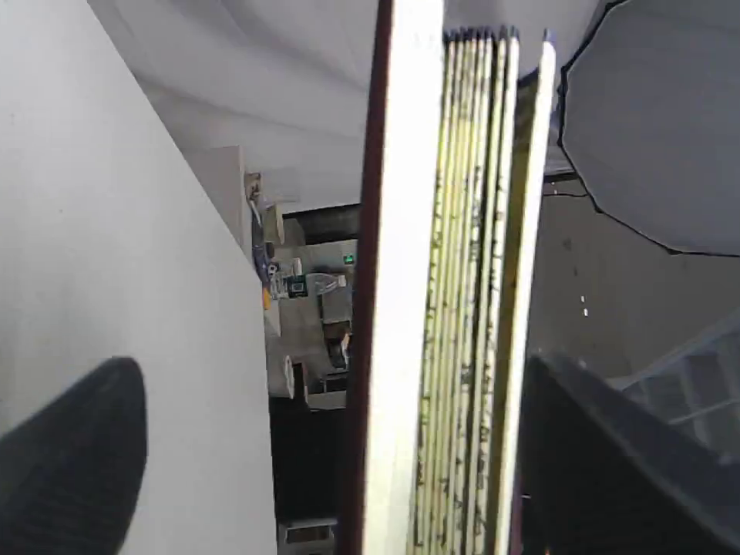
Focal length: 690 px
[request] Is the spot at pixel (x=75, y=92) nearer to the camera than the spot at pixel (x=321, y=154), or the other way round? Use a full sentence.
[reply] In this photo, of the spot at pixel (x=321, y=154) and the spot at pixel (x=75, y=92), the one closer to the camera is the spot at pixel (x=75, y=92).
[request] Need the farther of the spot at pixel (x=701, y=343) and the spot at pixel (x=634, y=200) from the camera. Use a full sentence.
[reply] Of the two, the spot at pixel (x=701, y=343) and the spot at pixel (x=634, y=200), the farther is the spot at pixel (x=701, y=343).
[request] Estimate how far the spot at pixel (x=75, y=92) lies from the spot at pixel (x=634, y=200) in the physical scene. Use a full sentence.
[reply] Taking depth into account, the spot at pixel (x=634, y=200) and the spot at pixel (x=75, y=92) are 1.91 meters apart.
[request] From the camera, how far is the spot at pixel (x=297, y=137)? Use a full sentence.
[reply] The spot at pixel (x=297, y=137) sits 2.10 meters from the camera.
